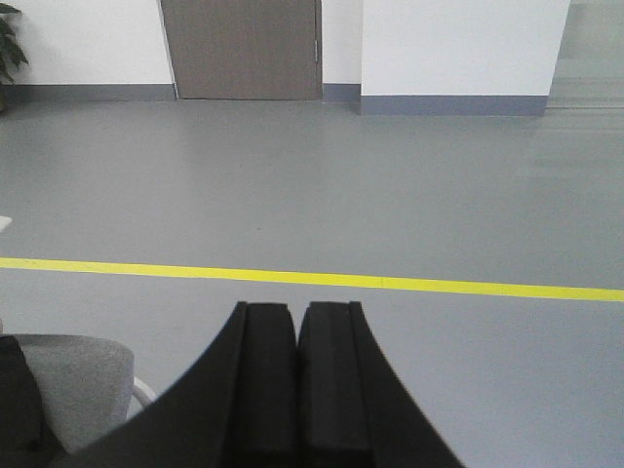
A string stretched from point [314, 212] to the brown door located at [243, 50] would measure 1.50 m.
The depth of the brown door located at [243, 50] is 2.93 m.
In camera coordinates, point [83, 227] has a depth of 1.89 m.
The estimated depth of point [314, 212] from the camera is 1.87 m.
